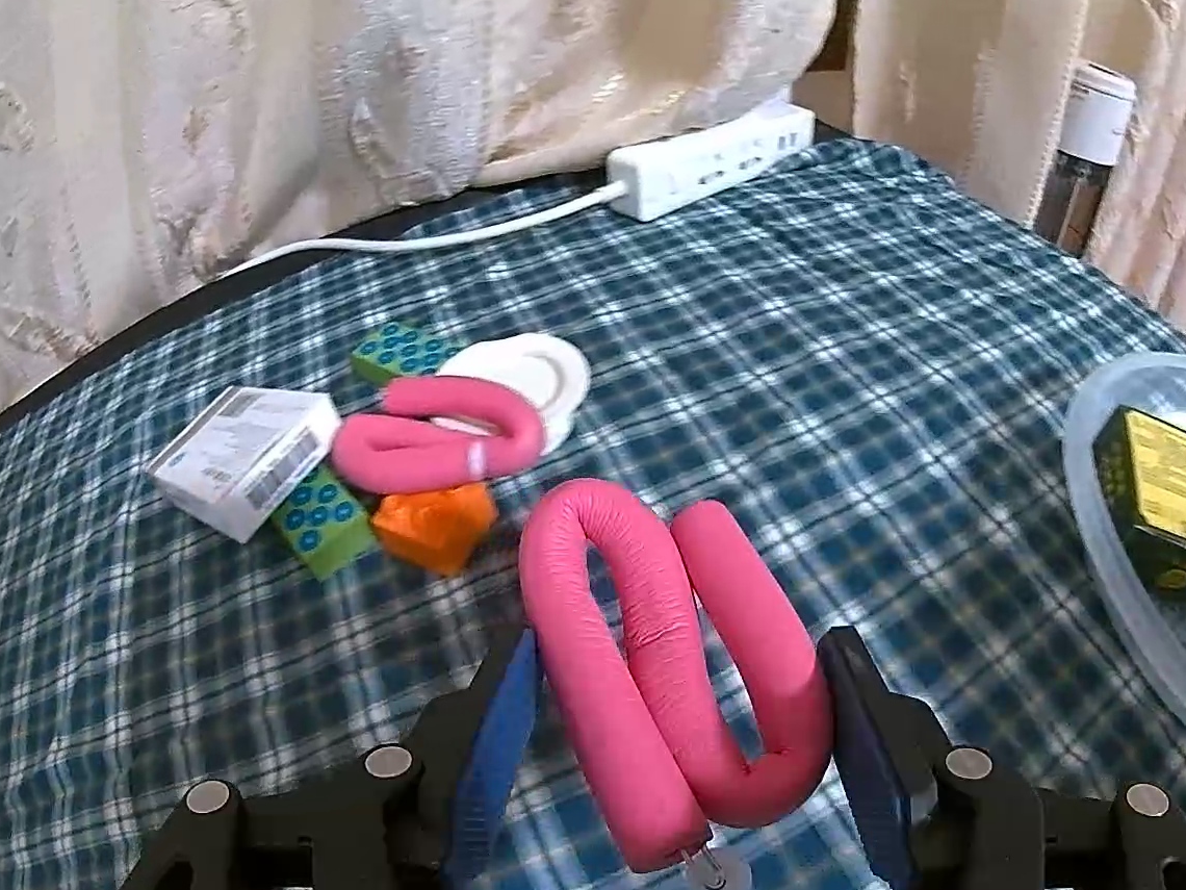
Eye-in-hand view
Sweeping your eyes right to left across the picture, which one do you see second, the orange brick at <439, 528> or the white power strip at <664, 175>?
the orange brick
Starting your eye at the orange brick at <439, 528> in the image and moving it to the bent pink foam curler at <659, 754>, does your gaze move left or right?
right
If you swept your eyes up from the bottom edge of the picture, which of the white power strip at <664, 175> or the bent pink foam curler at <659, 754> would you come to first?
the bent pink foam curler
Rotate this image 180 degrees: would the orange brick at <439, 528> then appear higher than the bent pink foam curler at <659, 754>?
no
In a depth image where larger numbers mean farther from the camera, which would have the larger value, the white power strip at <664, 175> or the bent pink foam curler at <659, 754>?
the white power strip
